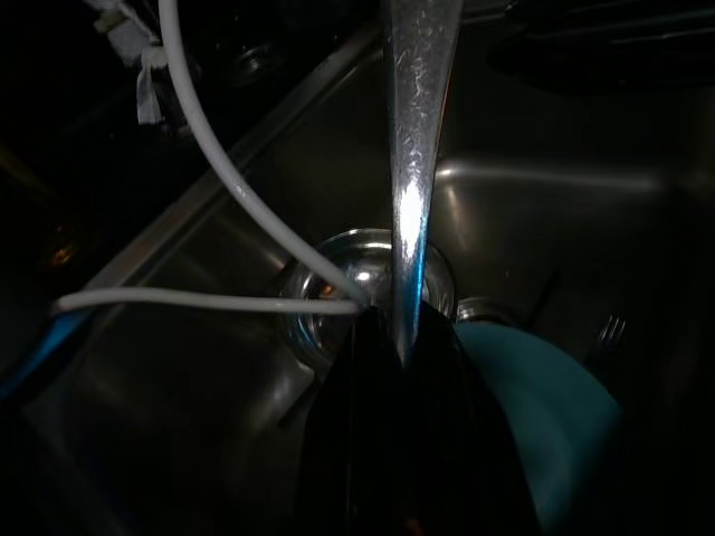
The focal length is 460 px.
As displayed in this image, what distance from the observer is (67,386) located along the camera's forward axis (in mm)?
282

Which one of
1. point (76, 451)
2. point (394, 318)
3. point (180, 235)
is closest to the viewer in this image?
point (394, 318)

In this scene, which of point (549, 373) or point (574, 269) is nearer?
point (549, 373)

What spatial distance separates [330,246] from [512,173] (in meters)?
0.233

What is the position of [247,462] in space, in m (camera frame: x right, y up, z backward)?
(-0.099, -0.173, -0.397)

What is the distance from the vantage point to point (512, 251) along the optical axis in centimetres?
48.3

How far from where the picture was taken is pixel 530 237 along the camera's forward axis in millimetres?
484

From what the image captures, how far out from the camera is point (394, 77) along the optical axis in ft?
0.274

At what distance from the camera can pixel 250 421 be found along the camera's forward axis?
1.390 feet

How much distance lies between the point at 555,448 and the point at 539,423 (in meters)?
0.017

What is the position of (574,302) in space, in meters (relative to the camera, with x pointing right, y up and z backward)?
(0.203, -0.034, -0.429)

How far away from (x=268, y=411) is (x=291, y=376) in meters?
0.039

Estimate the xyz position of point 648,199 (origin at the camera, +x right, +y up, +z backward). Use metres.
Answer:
(0.284, 0.066, -0.445)

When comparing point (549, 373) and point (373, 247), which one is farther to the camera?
point (373, 247)

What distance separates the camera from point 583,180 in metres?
0.484

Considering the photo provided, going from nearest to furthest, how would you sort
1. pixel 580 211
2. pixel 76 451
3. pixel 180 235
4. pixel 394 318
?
pixel 394 318 < pixel 76 451 < pixel 180 235 < pixel 580 211

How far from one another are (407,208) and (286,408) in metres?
0.392

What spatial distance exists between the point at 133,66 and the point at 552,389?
1.458ft

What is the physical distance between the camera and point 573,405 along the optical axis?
298 millimetres

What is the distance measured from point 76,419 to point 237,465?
159mm

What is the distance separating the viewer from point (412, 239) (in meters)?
0.086

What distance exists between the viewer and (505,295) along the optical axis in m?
0.458
